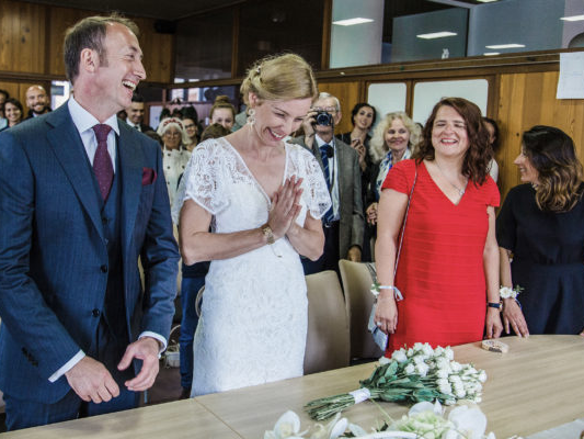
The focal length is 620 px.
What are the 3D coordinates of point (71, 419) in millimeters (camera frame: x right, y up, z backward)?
(-570, -517, -1602)

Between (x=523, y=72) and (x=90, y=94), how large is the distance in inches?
165

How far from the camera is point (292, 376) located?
2.07 m

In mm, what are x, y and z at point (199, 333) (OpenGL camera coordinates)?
(-308, -380, -2069)

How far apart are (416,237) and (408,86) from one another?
383 centimetres

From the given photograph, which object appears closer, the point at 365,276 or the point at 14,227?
the point at 14,227

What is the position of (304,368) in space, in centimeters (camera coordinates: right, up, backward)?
(5, -58, -239)

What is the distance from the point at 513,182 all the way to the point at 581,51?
1103mm

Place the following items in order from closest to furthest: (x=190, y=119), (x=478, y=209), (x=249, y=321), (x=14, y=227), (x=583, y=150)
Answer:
(x=14, y=227) → (x=249, y=321) → (x=478, y=209) → (x=583, y=150) → (x=190, y=119)

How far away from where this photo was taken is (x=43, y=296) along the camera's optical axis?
1.58 meters

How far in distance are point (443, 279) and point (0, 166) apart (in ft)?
5.39

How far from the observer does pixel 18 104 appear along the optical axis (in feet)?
26.1

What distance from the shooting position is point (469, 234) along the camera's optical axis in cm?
246

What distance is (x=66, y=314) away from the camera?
1.58 m

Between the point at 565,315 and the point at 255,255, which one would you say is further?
the point at 565,315

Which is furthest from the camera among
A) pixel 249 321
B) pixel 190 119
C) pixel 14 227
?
pixel 190 119

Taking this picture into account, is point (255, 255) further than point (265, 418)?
Yes

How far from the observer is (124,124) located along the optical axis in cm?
178

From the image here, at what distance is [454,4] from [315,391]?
15.9 feet

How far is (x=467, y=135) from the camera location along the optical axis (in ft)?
8.29

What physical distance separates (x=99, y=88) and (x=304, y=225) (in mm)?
895

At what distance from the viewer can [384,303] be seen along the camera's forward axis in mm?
2446

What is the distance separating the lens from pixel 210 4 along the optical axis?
9.03 m
